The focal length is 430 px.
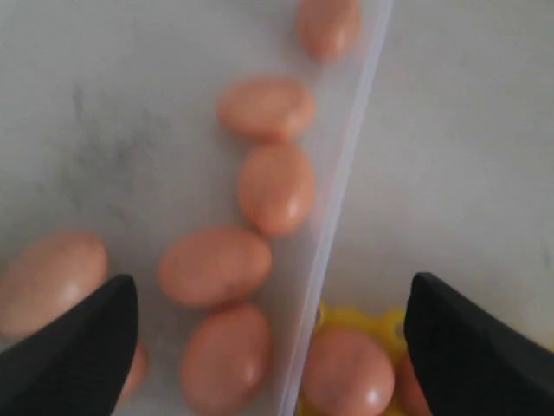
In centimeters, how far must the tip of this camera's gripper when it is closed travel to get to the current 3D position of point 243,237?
8.7

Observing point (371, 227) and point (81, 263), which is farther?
point (371, 227)

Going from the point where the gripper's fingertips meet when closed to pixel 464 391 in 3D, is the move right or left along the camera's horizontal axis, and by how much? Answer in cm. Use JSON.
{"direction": "right", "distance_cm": 3.9}

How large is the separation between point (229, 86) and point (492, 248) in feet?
0.629

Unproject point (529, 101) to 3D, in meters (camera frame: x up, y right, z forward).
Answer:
(0.061, 0.175, 0.298)

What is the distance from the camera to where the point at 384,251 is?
0.257 meters

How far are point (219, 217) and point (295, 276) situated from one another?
55 mm

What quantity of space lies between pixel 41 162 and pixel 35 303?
0.093 meters

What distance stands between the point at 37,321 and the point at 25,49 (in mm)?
164

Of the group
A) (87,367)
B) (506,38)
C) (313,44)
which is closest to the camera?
(87,367)

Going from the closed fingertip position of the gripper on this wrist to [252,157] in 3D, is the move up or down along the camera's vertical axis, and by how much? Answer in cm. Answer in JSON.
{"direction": "up", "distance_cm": 4.9}

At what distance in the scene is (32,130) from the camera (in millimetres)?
242

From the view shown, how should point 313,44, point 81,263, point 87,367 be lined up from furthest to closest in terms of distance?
point 313,44
point 81,263
point 87,367

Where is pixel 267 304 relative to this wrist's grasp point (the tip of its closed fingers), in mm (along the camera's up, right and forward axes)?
(-32, -4, 116)

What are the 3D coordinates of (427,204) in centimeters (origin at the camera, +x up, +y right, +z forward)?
(-1.0, 9.5, 26.8)

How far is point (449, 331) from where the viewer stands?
9.4 centimetres

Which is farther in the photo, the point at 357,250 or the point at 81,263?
the point at 357,250

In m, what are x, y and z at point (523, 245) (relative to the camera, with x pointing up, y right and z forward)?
(-0.035, 0.156, 0.272)

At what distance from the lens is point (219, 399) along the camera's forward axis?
182 mm

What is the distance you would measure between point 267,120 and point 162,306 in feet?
0.370

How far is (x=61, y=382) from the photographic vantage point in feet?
0.263

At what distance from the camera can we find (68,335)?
0.084 metres

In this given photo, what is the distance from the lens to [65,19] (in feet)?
0.860

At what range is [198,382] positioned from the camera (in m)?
0.182

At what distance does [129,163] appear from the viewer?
0.802 ft

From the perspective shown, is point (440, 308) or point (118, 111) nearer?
point (440, 308)

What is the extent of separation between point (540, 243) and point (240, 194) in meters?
0.197
